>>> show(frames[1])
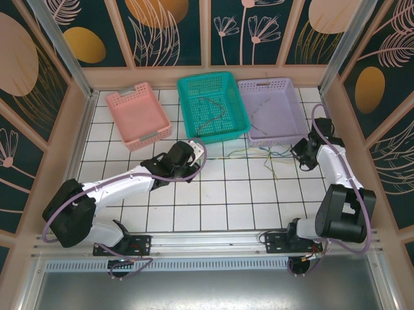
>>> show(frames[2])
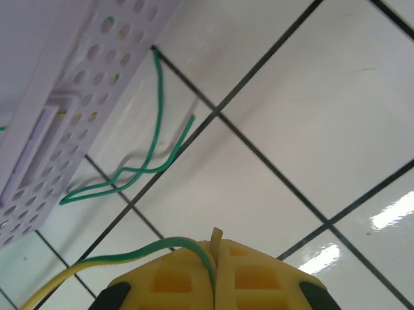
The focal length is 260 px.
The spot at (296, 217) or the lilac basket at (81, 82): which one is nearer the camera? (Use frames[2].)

the lilac basket at (81, 82)

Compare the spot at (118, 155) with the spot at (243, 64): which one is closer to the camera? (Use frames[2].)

the spot at (243, 64)

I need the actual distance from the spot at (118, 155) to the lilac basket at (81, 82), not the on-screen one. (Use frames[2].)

76 mm

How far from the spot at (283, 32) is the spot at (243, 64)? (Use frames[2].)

28 mm

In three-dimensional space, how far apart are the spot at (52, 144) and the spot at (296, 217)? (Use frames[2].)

155 mm

